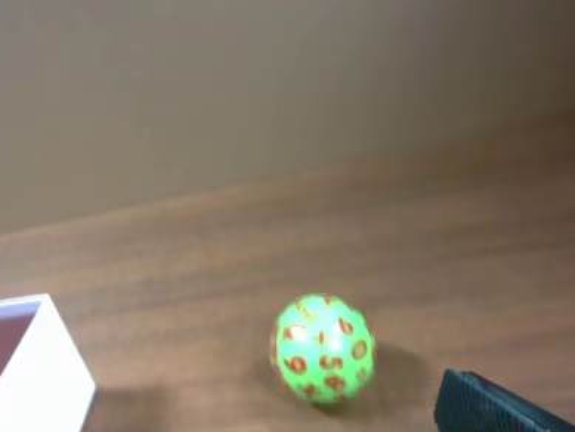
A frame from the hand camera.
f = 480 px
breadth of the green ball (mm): 62
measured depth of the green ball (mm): 280
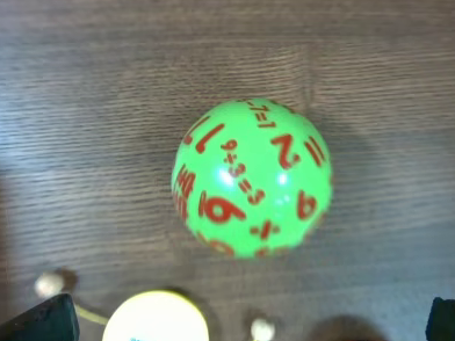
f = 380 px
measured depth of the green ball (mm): 125
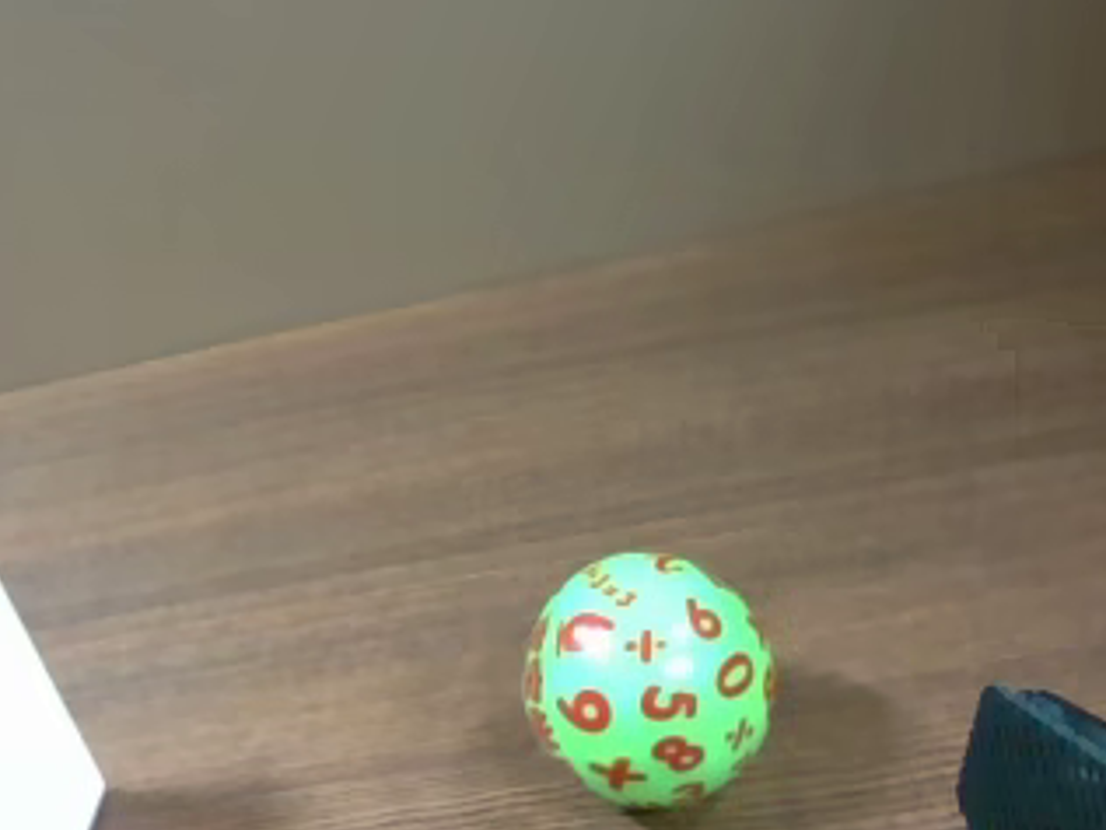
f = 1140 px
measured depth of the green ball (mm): 277
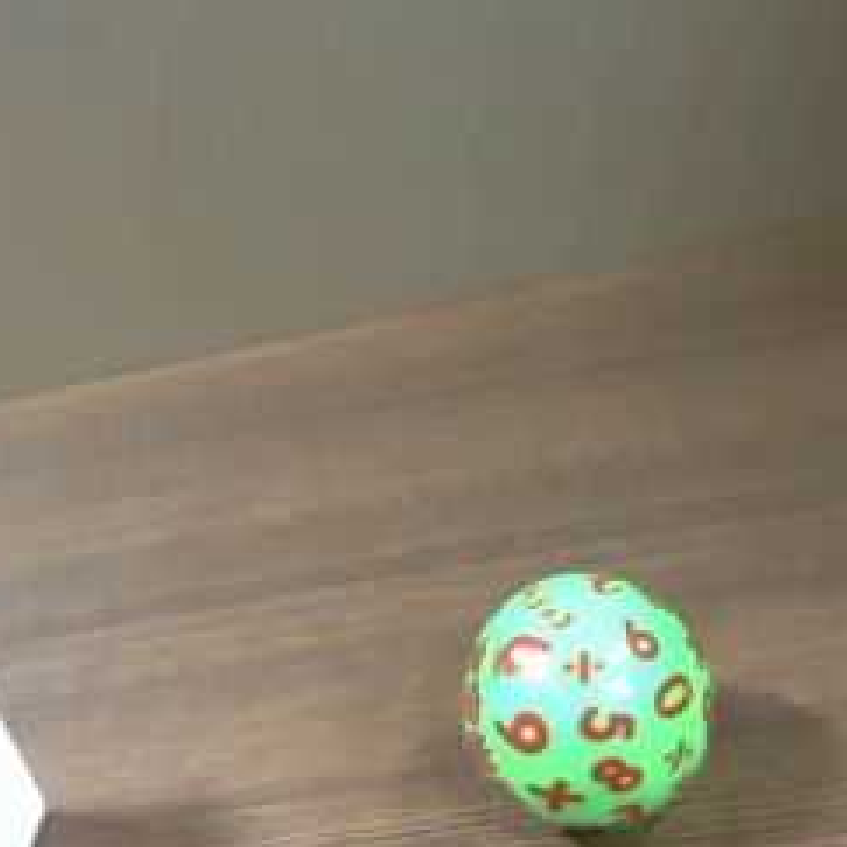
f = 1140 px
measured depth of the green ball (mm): 277
